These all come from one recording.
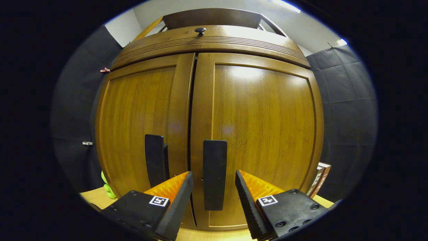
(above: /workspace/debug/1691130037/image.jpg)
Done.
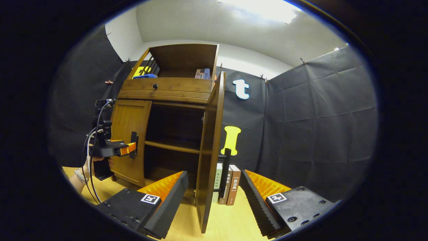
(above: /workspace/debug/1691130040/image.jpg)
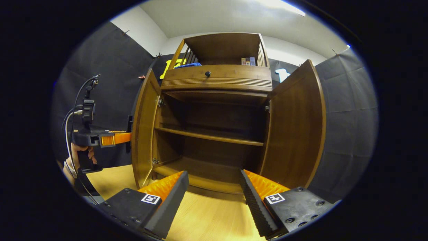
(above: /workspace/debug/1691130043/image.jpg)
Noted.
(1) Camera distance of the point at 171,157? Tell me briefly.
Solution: The depth of the point at 171,157 is 72.1 cm.
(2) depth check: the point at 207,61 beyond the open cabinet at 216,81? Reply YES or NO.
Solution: YES
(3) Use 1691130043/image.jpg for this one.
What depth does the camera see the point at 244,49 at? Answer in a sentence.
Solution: The camera sees the point at 244,49 at a depth of 70.4 cm.
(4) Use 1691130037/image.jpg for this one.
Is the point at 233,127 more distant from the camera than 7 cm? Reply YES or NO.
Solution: YES
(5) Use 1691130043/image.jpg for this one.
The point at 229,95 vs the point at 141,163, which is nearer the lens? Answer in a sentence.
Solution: Of the point at 229,95 and the point at 141,163, the camera is closer to the point at 141,163.
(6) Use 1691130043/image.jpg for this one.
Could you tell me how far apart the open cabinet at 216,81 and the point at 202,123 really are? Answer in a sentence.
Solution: The direct distance between the open cabinet at 216,81 and the point at 202,123 works out to 46.0 cm.
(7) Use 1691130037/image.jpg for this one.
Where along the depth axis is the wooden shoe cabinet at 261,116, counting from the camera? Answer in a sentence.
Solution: The wooden shoe cabinet at 261,116 is at a depth of 17.1 cm.
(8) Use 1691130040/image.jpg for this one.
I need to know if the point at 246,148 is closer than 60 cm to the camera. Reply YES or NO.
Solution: NO
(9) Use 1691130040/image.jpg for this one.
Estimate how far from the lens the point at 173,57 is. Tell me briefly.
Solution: The depth at the point at 173,57 is 77.0 cm.
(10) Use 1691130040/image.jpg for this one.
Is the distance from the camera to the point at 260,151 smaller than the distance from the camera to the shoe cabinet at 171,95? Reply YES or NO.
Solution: NO
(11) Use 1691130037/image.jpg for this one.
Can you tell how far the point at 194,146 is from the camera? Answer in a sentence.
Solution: From where the picture was taken, the point at 194,146 is about 16.9 cm away.
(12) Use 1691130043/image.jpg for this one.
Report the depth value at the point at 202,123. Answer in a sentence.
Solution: The z-distance from the camera to the point at 202,123 is 86.2 cm.
